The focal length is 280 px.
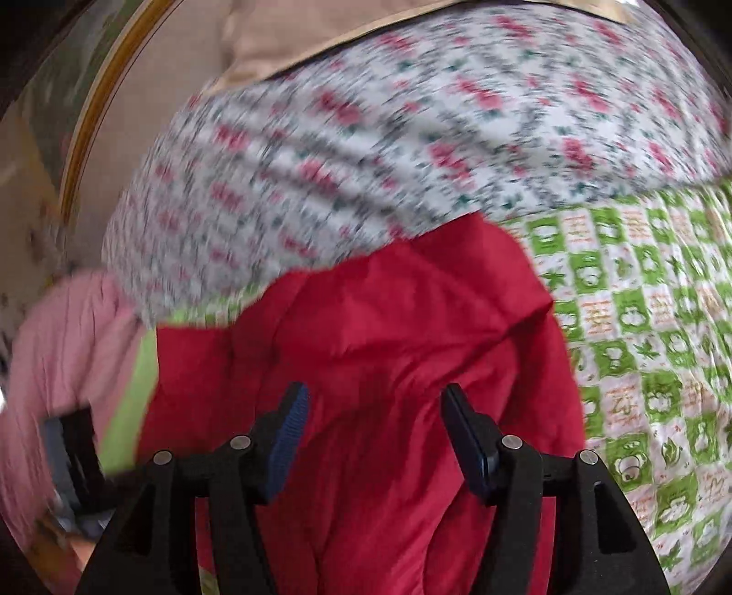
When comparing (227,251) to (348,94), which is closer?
(348,94)

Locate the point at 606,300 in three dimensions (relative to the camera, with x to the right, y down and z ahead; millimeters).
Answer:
(221, -12, 195)

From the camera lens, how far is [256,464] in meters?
0.067

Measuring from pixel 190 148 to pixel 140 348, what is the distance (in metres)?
0.659

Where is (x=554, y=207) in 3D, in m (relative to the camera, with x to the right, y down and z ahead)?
(0.203, -0.118, 0.248)

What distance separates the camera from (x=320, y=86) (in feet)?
0.713

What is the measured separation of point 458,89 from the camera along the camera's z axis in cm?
20.1

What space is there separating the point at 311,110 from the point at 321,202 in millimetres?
112

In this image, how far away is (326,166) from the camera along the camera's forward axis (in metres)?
0.273

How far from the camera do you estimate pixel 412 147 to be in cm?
24.4

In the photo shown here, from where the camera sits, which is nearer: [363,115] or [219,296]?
[363,115]

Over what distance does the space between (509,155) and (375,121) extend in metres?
0.138

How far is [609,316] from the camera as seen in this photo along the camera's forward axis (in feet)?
0.627

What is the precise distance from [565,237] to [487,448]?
261 mm

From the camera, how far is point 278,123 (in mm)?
246

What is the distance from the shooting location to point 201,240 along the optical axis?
0.377 meters

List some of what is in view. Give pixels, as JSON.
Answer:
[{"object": "pink garment", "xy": [60, 343]}]

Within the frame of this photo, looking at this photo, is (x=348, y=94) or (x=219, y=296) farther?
(x=219, y=296)
